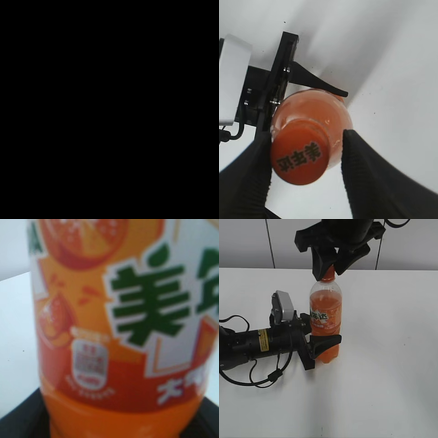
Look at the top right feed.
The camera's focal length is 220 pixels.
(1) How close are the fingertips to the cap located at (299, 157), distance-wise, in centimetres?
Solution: roughly 1.7 cm
